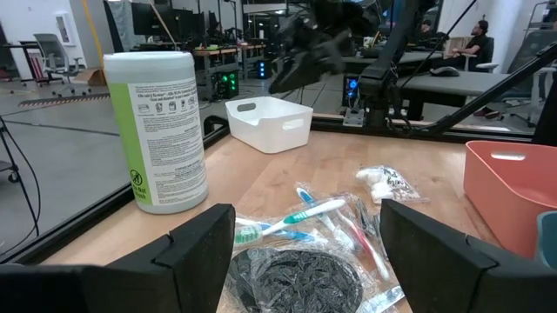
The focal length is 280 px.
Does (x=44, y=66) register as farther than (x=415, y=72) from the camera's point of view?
Yes

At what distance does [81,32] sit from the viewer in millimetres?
4789

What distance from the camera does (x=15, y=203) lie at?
6.416ft

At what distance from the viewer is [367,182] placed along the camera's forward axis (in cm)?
46.3

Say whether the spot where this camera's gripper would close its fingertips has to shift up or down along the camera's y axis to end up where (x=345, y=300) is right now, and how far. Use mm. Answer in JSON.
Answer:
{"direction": "down", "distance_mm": 103}

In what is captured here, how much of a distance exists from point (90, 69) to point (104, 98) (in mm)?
620

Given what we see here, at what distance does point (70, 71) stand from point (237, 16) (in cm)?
309.3

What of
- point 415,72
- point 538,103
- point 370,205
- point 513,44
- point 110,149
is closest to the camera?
point 370,205

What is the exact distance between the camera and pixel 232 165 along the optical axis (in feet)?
1.815

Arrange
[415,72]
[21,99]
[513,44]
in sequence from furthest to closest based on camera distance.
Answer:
[21,99]
[513,44]
[415,72]

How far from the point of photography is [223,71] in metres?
4.626

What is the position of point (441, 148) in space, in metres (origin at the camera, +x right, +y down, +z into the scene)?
(0.365, -0.025, 0.635)

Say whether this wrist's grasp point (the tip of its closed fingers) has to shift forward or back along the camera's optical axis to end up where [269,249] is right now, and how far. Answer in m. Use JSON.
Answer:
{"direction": "forward", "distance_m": 0.205}

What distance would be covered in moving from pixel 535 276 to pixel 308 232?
12.04 inches

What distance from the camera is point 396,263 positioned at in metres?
0.094

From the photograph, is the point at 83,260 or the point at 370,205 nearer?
the point at 83,260

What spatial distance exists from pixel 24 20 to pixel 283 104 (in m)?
5.997

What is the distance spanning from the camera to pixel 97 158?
267.1cm

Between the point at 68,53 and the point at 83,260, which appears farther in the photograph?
the point at 68,53

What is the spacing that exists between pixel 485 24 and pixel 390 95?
366.4 cm

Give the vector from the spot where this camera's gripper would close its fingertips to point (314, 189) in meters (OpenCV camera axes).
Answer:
(0.046, 0.030, 0.358)

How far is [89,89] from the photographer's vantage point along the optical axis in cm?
504.8

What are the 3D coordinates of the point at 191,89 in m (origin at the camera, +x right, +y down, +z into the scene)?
(-0.117, -0.090, 0.367)

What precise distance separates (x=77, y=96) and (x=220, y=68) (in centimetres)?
253.1

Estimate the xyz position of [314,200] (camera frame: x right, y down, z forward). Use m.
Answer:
(0.050, 0.061, 0.422)

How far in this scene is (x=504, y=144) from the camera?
0.442 metres

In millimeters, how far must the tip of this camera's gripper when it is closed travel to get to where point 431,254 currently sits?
46
